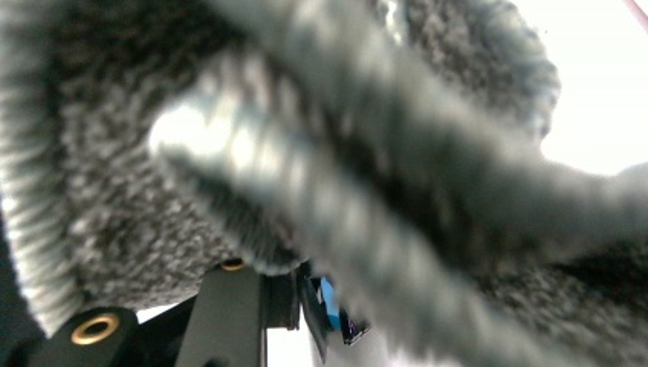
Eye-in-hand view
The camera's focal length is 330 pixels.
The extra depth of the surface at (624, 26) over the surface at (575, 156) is 48 mm.
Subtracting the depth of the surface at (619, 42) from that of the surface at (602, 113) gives -28 mm.
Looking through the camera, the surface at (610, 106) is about 173 mm away.
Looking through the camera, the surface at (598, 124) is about 167 mm away.
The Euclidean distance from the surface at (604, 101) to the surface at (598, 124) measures 18 mm.
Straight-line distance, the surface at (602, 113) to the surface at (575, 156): 35 mm.
